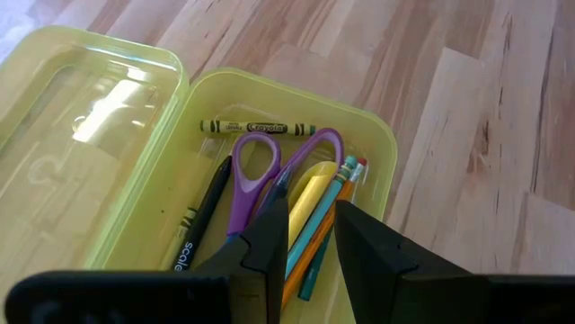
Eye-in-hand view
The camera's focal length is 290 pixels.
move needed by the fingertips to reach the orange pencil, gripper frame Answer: Left 6 millimetres; down 70 millimetres; forward 49 millimetres
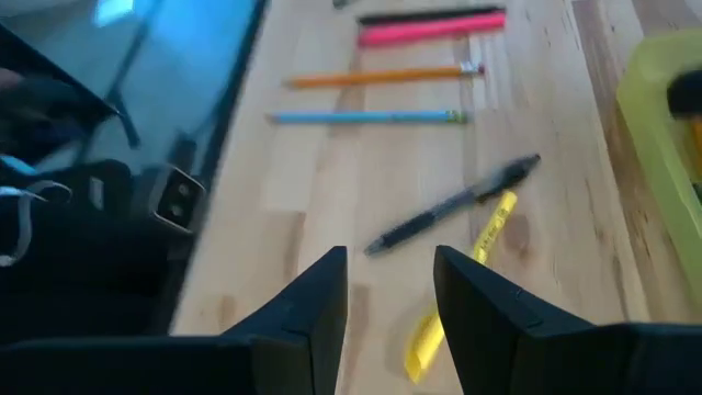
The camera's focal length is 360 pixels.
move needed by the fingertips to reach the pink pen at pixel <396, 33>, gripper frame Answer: Right 26 millimetres; up 84 millimetres; forward 281 millimetres
